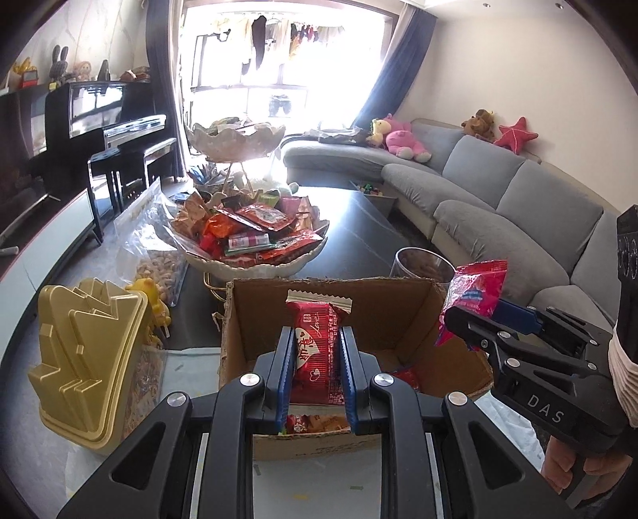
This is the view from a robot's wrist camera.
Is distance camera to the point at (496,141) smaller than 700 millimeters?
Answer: no
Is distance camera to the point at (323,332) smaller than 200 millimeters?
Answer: yes
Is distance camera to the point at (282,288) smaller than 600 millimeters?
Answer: yes
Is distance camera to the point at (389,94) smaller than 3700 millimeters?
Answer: yes
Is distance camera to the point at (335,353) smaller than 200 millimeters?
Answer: yes
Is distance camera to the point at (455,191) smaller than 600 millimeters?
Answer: no
